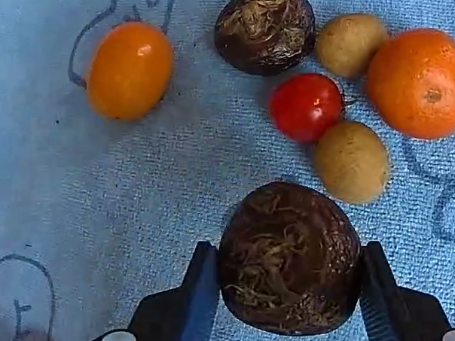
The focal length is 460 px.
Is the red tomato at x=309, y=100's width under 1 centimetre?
no
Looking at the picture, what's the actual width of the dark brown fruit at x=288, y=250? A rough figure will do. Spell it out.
four centimetres
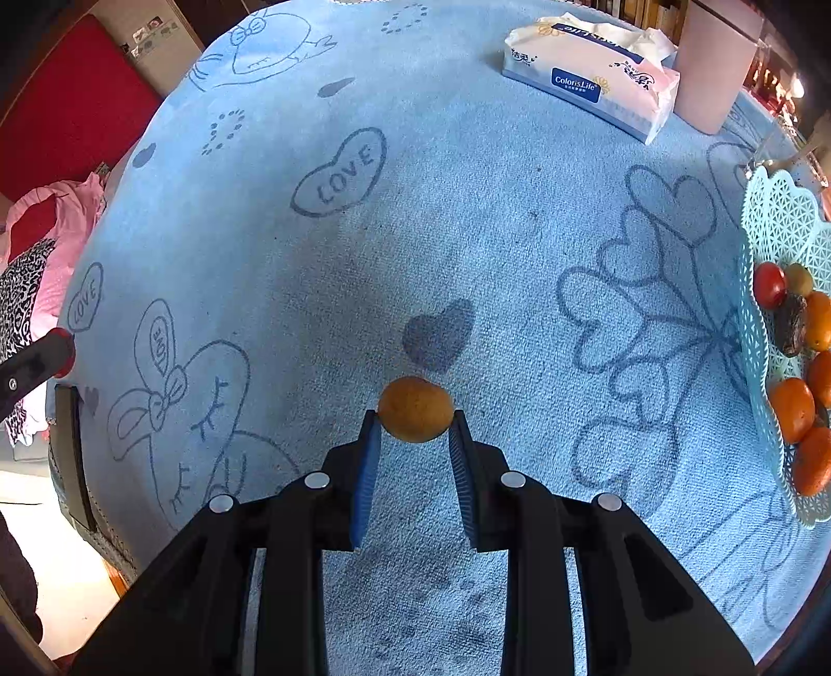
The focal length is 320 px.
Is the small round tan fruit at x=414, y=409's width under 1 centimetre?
no
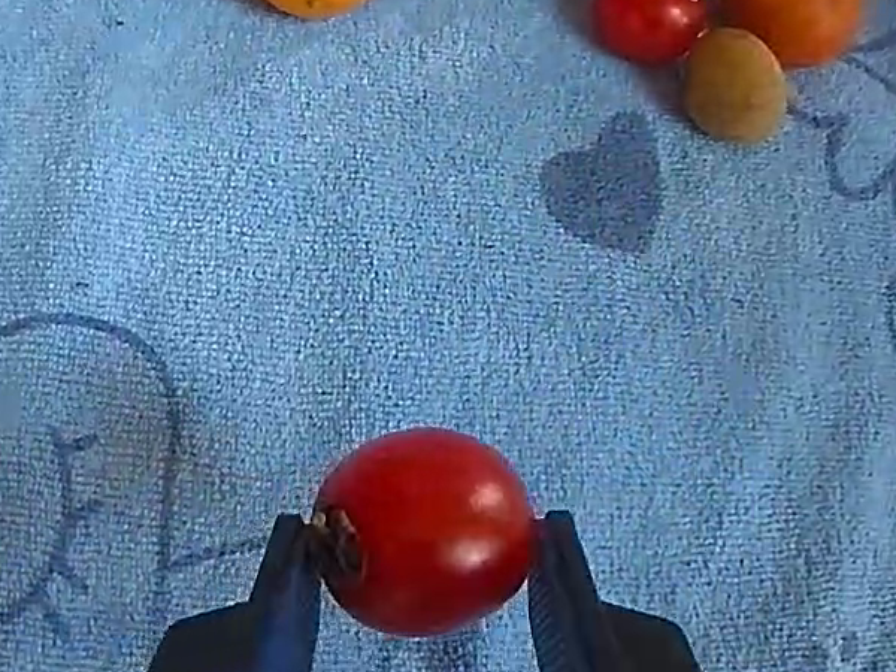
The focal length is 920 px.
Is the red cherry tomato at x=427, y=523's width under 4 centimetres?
yes
